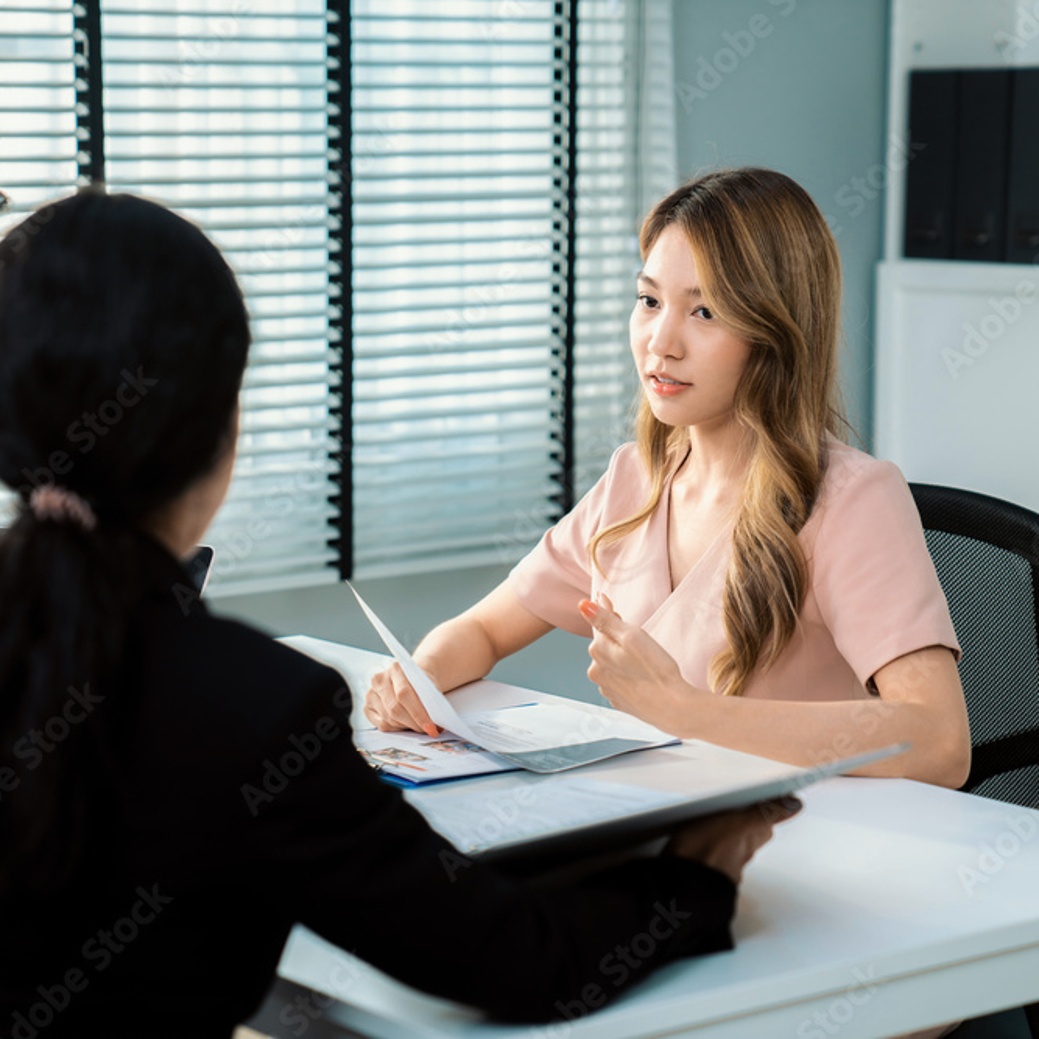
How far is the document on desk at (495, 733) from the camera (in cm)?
157.2
